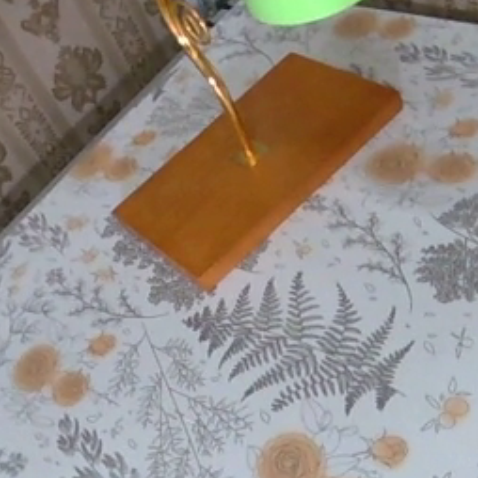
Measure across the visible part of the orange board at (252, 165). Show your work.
Actual size ≈ 21.3 cm
Edges: (161, 252), (352, 73)
Size in the image = √((352 − 161)² + (252 − 73)²) = 262 px
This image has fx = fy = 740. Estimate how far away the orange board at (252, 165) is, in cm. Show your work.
Depth = focal length × actual size ÷ size in the image = 740 × 21.3 ÷ 262 = 60.2 cm
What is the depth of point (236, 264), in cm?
53.7
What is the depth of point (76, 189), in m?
0.672
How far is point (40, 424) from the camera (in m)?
0.523
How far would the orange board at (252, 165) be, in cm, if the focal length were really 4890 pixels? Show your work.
Depth = focal length × actual size ÷ size in the image = 4890 × 21.3 ÷ 262 = 397.5 cm
